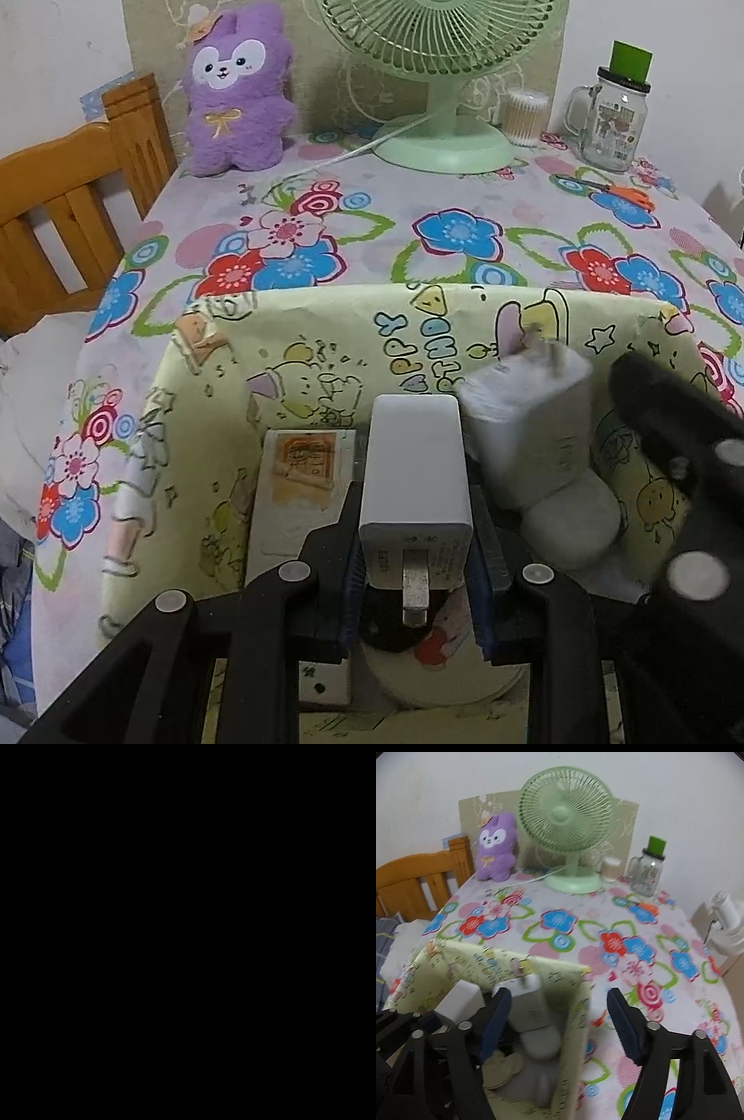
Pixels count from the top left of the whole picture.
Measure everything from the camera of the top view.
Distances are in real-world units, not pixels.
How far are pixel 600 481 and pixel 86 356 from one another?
351mm

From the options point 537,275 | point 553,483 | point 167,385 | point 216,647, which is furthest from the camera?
point 537,275

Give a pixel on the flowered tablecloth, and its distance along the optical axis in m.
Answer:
[473,237], 0.325 m

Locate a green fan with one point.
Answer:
(439, 24)

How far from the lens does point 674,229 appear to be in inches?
13.86

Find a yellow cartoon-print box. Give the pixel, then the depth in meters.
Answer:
[406,317], 0.143 meters

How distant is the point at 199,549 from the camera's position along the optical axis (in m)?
0.121

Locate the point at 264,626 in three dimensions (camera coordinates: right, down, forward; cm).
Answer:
(-2.0, 4.5, 6.1)

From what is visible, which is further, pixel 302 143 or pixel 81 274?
pixel 81 274

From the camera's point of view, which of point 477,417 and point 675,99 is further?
point 675,99

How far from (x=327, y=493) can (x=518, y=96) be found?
528 mm

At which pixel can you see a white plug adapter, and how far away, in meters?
(413,483), 0.096 meters

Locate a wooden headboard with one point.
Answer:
[21, 230]

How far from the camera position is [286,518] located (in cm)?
16.2

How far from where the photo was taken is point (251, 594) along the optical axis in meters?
0.069

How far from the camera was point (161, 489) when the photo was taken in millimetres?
107

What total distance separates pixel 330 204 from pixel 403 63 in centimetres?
15.5

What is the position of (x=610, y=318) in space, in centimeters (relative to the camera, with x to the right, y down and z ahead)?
(9.2, -2.2, 13.9)

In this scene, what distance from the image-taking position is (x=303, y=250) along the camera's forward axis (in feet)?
1.051

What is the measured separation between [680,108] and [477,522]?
811 mm

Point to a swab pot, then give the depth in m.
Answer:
(523, 117), 0.439 m

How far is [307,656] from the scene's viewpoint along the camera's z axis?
2.55 inches

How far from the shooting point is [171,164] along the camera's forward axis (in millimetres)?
471
